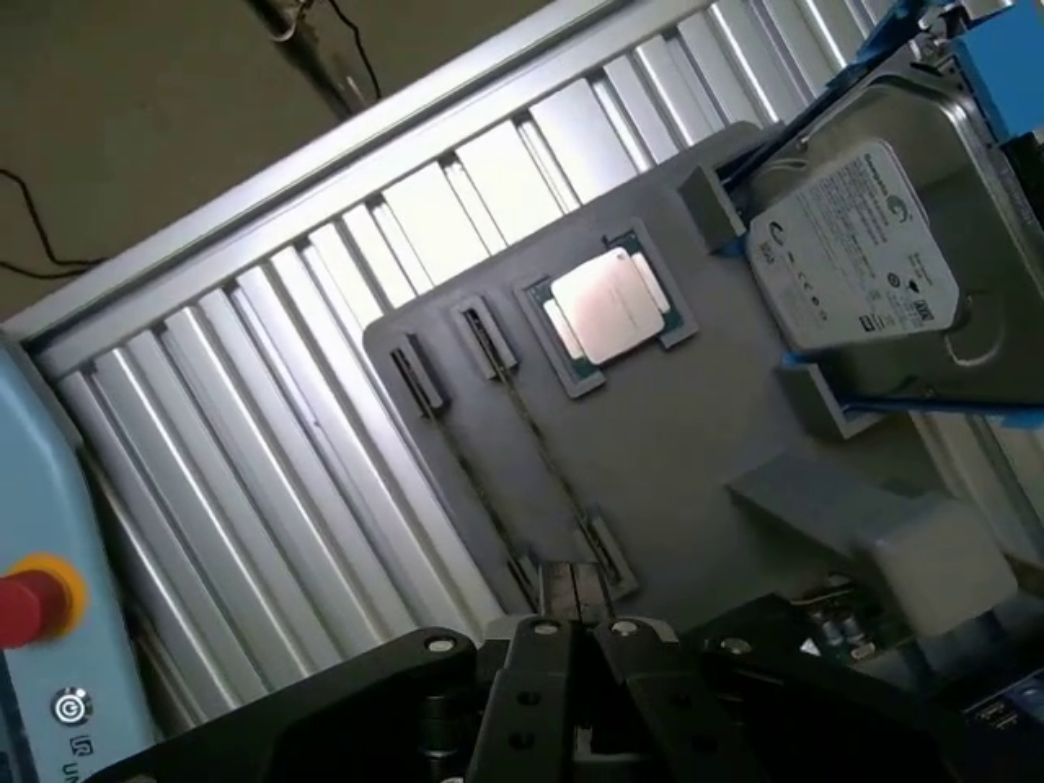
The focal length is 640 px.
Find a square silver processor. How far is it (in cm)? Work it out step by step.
Pixel: (607, 309)
Endpoints: (557, 332), (654, 281)
Span in the image = sqrt((654 - 557)**2 + (332 - 281)**2) = 110 px
Physical span ~ 4.8 cm
Distance from the camera = focal length * physical span / span in the image = 640 * 4.8 / 110 = 27.9 cm
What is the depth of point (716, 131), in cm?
30.0
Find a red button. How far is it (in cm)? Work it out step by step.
Pixel: (35, 599)
Endpoints: (35, 571), (35, 640)
Span in the image = 640 - 571 = 69 px
Physical span ~ 2.7 cm
Distance from the camera = focal length * physical span / span in the image = 640 * 2.7 / 69 = 25.0 cm
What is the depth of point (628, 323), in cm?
28.2
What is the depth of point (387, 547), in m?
0.311
